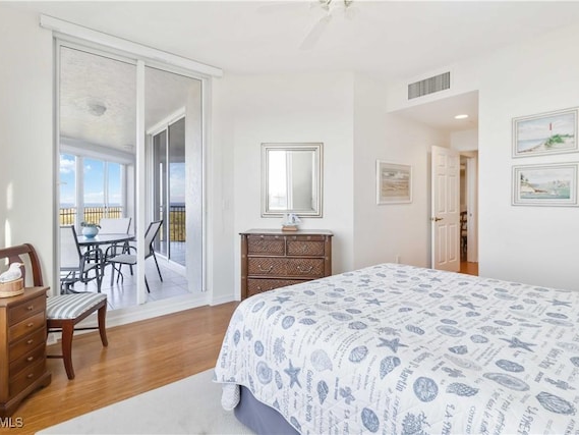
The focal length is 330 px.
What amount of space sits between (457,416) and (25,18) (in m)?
3.74

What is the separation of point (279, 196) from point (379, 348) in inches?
118

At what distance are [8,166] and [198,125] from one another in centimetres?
186

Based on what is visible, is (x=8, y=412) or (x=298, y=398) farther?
(x=8, y=412)

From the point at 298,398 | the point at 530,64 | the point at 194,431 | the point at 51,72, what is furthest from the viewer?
the point at 530,64

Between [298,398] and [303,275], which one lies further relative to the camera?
[303,275]

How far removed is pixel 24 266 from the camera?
98.6 inches

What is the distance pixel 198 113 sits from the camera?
12.5 ft

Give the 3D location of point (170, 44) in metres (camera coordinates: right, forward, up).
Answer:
(-1.17, 3.17, 1.69)

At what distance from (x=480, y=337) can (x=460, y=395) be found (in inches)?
18.0

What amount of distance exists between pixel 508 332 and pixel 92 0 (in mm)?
3391

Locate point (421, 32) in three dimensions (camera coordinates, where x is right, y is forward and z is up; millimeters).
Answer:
(1207, 3041, 1695)

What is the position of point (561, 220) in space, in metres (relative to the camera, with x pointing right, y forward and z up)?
(2.46, 3.06, -0.03)

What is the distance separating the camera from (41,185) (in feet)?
8.75

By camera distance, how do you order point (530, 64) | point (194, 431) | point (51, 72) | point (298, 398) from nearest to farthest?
point (298, 398) → point (194, 431) → point (51, 72) → point (530, 64)

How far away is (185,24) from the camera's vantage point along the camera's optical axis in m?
2.83

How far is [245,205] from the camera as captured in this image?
4.00 m

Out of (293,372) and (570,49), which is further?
(570,49)

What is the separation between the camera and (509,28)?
3008 mm

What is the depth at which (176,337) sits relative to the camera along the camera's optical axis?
2.85 meters

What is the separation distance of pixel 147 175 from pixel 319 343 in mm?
2836

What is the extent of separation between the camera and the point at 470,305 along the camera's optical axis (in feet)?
5.47

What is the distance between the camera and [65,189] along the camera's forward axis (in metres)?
2.95
